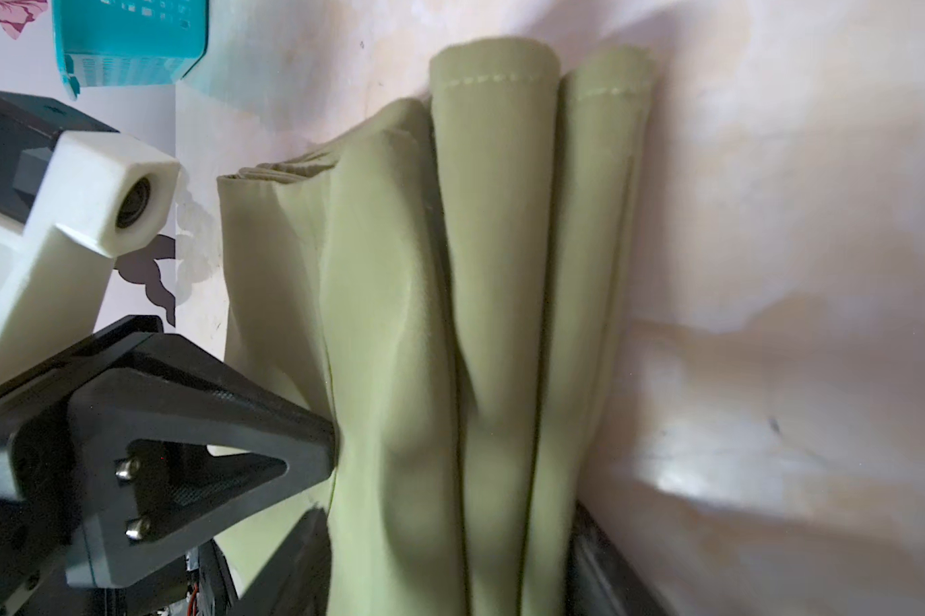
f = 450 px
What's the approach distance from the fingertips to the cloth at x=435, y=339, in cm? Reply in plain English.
The cloth at x=435, y=339 is 1.5 centimeters ahead.
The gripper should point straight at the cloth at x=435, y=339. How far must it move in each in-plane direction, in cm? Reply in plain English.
Shift it 0.3 centimeters to the left and 3.7 centimeters up.
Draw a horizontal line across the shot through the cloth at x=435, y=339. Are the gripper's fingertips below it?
Yes.
